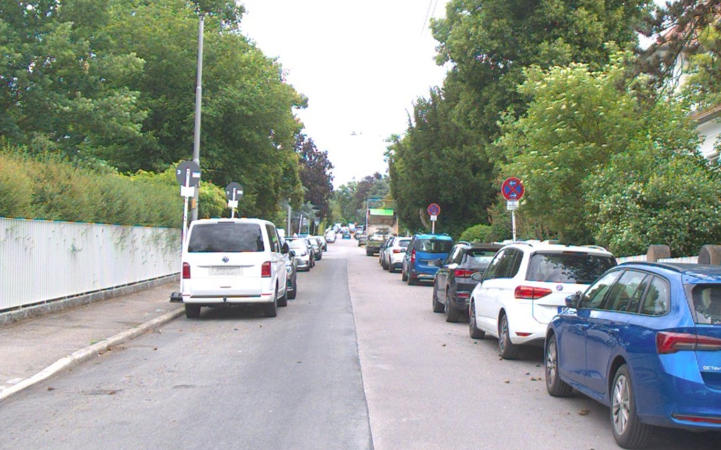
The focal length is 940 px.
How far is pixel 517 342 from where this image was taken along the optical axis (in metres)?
13.2

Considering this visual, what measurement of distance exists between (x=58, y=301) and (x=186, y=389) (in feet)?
29.2

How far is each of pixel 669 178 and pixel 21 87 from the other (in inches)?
640

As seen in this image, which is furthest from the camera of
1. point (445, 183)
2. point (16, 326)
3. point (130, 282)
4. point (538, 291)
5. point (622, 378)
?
point (445, 183)

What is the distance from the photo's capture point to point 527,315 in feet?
42.7

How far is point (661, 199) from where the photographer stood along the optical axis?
68.8ft

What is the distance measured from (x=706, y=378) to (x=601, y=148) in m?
17.0

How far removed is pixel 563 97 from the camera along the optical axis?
23.7 metres

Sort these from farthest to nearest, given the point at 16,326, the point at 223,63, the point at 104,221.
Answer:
the point at 223,63, the point at 104,221, the point at 16,326

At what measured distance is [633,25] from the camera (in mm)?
15234

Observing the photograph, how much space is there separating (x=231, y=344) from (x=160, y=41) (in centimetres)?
2326

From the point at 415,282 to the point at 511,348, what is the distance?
67.2 ft

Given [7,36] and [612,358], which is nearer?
[612,358]

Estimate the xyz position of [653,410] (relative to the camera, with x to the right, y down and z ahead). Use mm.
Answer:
(2217, 1344, 7065)

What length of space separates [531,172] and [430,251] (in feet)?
33.1

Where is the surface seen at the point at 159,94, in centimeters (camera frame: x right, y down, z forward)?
(-795, -493, 3759)

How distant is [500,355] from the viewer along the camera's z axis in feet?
44.9

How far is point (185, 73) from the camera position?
36338 mm

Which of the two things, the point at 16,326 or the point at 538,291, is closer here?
the point at 538,291

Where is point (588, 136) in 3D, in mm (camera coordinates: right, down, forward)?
(5992, -2224, 24653)

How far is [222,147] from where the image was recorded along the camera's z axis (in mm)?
37917

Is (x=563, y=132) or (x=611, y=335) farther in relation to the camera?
(x=563, y=132)

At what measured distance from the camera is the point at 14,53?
2416cm
